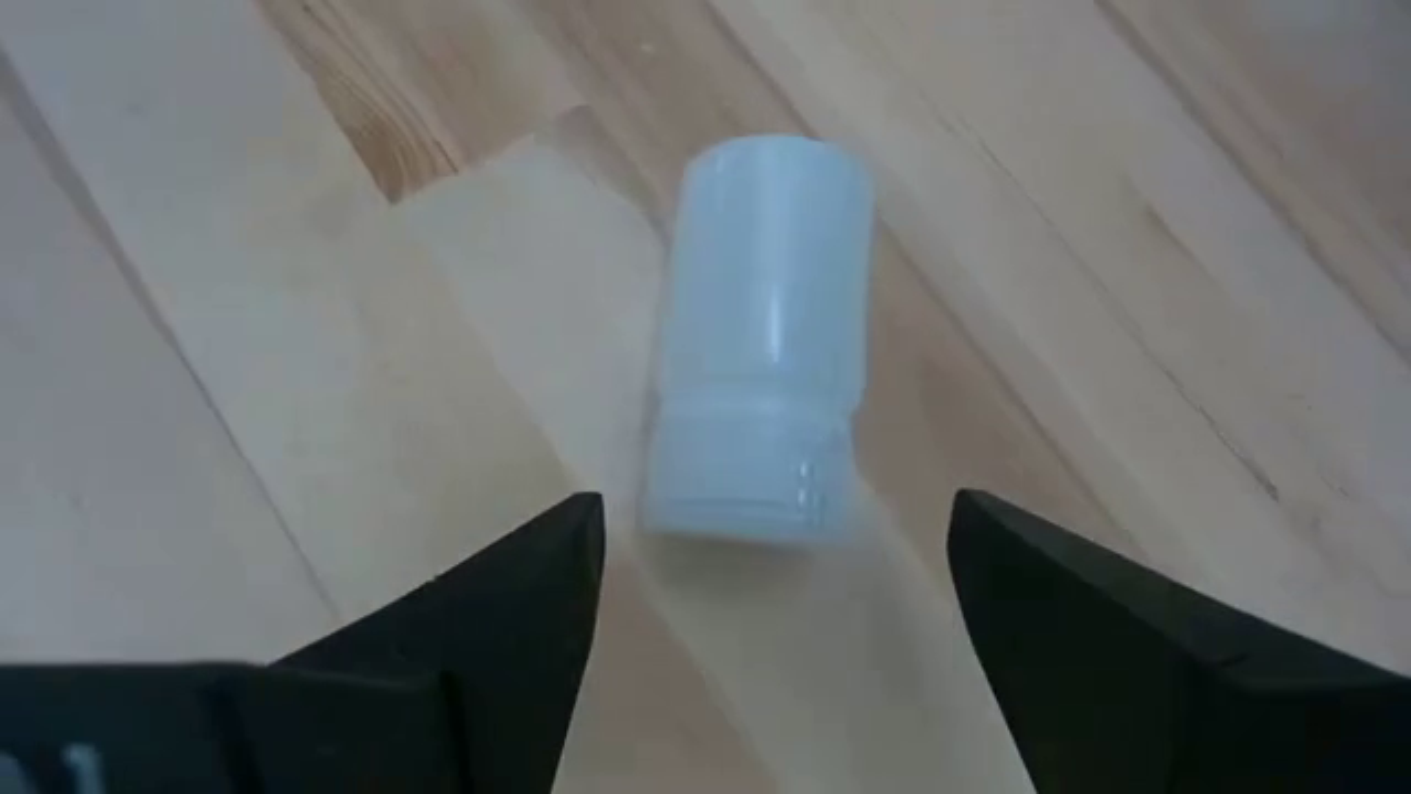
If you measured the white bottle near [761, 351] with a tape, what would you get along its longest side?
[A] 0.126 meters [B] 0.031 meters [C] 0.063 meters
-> C
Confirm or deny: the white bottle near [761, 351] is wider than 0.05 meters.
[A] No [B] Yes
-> A
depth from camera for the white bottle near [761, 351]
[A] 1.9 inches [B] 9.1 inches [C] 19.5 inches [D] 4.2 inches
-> D
